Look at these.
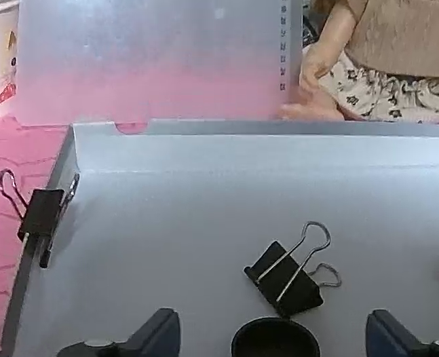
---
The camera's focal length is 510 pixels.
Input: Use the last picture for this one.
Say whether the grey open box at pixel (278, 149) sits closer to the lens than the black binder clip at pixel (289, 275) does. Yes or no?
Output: No.
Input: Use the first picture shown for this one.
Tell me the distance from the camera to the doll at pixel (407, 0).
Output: About 364 mm.
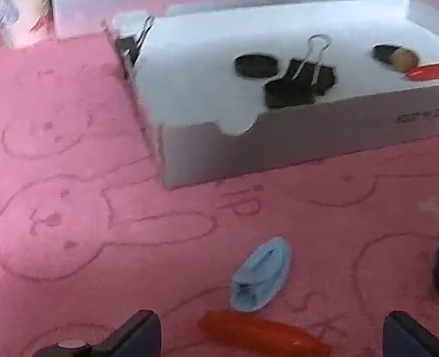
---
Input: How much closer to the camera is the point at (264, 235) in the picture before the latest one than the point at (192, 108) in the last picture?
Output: 63 mm.
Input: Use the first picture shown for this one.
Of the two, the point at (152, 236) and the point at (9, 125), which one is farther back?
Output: The point at (9, 125).
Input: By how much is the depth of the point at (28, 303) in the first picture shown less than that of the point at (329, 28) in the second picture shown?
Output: 260 mm.
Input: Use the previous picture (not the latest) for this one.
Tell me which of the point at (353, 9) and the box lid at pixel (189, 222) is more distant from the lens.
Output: The point at (353, 9).
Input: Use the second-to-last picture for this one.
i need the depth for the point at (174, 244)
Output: About 246 mm.
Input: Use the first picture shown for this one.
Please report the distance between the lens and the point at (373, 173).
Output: About 311 mm.
